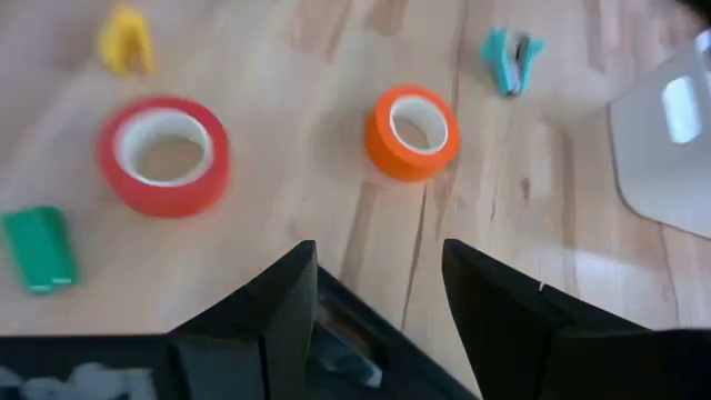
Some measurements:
What's the distance to the teal claw-shaped staple remover from the camera position in cm? Answer in a sentence. I'd estimate 30.4 centimeters.
In the wrist camera's image, what's the vertical gap between the orange-red tape roll at (157,118) and the gripper's pointing direction in cm? Answer in a sentence. It's 2.9 centimeters up.
What's the along-axis gap between the gripper tips and the orange-red tape roll at (157,118) in cm? Tell me briefly. Roughly 9.8 centimeters.
Which way should the end effector shift to line up with the orange-red tape roll at (157,118), left or right? Tell me briefly. left
Is the target, the teal claw-shaped staple remover, left or right of where the fingers are? Tell me briefly. Right, that's it.
